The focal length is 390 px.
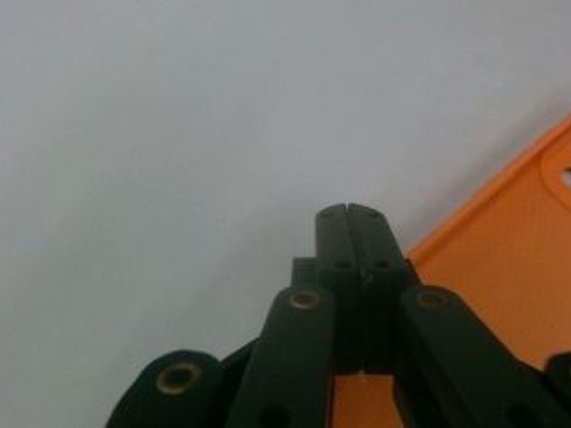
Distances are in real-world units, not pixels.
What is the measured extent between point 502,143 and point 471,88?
0.98 inches

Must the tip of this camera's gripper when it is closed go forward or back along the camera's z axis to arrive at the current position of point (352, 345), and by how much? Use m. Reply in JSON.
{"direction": "back", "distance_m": 0.042}

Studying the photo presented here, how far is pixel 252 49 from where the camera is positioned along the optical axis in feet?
0.505

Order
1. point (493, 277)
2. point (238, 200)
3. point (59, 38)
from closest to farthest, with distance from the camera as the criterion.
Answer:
1. point (493, 277)
2. point (238, 200)
3. point (59, 38)

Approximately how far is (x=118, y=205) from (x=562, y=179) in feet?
0.492

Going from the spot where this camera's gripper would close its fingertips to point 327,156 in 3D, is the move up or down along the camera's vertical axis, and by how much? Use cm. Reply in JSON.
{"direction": "up", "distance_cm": 2.8}

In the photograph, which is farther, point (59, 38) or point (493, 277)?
point (59, 38)

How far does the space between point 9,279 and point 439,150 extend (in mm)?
147

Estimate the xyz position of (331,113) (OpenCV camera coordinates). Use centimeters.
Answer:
(1.7, -3.7, 14.1)

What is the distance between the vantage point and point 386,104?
0.141 metres

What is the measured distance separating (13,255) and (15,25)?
0.100 metres

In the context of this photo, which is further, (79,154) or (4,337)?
(79,154)

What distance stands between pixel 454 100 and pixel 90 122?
0.441ft

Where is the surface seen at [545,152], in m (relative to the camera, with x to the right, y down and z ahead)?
(0.087, -0.021, 0.124)

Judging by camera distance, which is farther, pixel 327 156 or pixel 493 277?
pixel 327 156

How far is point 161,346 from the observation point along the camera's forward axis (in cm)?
11.6

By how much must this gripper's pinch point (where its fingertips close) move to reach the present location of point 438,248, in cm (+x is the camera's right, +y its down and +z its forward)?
(2.9, 0.3, 0.1)

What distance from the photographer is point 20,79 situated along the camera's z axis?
155mm

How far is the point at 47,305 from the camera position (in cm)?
12.3

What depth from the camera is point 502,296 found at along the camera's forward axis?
0.106 meters

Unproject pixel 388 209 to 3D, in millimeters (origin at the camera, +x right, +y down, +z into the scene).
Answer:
(34, -1, 126)

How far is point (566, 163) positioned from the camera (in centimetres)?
12.4

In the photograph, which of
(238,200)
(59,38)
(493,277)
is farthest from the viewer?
(59,38)

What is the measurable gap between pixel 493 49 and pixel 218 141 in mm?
113

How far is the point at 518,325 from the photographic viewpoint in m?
0.103

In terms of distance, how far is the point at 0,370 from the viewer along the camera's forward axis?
11.7 cm

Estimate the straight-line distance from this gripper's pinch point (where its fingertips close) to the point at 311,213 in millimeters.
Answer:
19
